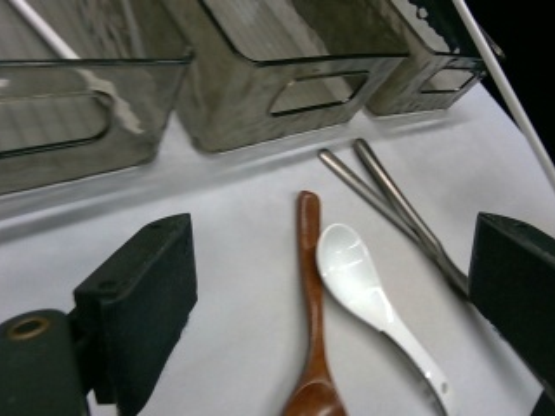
Operator: Pick the farther one: point [319, 349] or point [2, 153].
Robot: Point [319, 349].
Operator: Range to point [457, 66]?
Robot: 32.3 cm.
Operator: What's the distance from my viewpoint to point [113, 96]?
Robot: 15.7 cm.
Operator: Could you estimate how far point [250, 77] is from the camera?
Robot: 18.7 cm.
Operator: the depth at point [181, 399]?
Robot: 16.6 cm.
Operator: Tell me the distance between the camera and point [208, 101].
Robot: 21.0 cm.
Operator: Estimate, in the real 3D scene, the distance from point [457, 66] to point [2, 153].
Robot: 33.3 cm.
